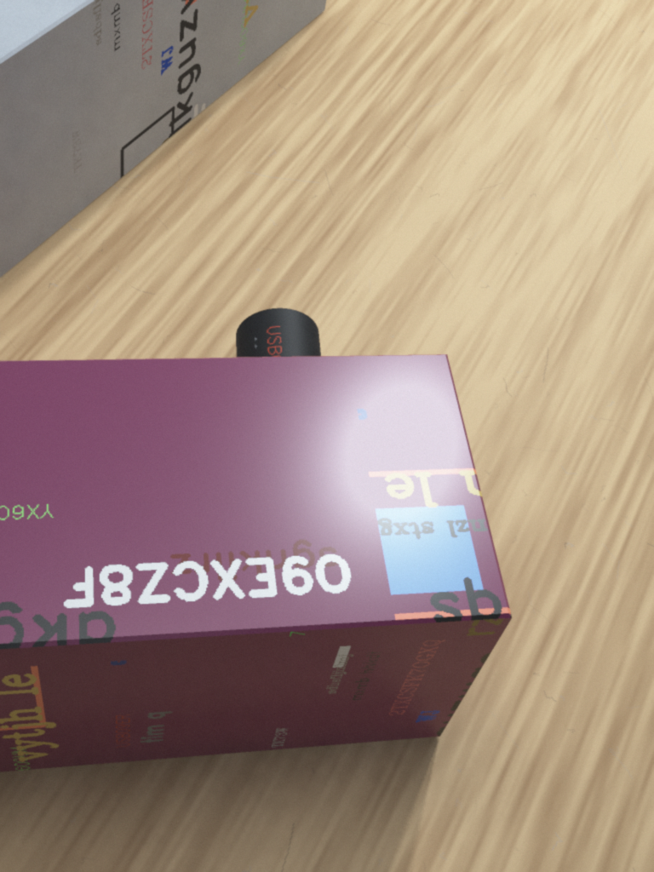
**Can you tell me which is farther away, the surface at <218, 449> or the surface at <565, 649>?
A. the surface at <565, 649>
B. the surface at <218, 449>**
A

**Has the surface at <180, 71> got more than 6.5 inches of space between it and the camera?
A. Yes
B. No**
A

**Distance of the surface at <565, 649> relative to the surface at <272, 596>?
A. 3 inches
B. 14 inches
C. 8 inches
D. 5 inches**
D

